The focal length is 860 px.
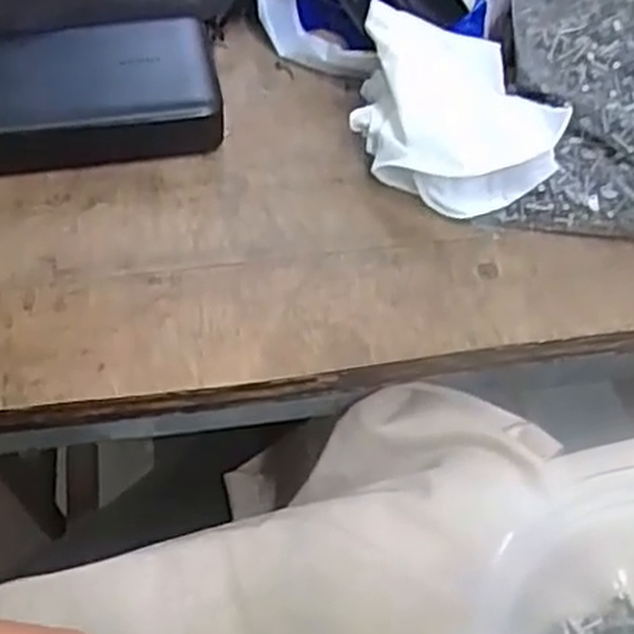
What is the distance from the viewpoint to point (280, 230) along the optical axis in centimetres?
33.5

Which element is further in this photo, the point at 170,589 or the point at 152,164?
the point at 152,164

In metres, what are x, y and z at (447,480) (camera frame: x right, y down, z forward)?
(0.046, 0.058, 0.310)

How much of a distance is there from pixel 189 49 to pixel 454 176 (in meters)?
0.13

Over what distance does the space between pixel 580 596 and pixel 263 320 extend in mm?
136

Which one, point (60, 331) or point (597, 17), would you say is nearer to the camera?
point (60, 331)

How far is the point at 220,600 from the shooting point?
272mm

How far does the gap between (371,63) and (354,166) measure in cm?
5.6

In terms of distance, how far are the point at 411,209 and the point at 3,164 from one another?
169mm

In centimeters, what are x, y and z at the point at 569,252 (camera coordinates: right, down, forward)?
(9.7, -2.5, 34.0)

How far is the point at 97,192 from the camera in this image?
34.8 cm

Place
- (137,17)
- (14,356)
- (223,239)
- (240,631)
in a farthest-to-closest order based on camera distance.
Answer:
(137,17) > (223,239) > (14,356) > (240,631)

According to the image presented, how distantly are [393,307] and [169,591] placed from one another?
125 millimetres

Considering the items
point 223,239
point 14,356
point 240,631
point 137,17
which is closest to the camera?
point 240,631

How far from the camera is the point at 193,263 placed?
1.062 ft

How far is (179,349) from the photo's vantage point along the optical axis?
0.984 ft

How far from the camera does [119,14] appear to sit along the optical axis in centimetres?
38.3

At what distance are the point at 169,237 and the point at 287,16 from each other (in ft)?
0.46

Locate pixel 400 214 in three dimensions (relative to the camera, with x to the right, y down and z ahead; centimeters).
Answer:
(3.3, -4.0, 34.2)

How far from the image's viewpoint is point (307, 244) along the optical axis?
12.94 inches

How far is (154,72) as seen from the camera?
0.36 meters

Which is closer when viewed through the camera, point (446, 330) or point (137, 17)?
point (446, 330)

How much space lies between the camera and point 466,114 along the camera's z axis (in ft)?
1.10
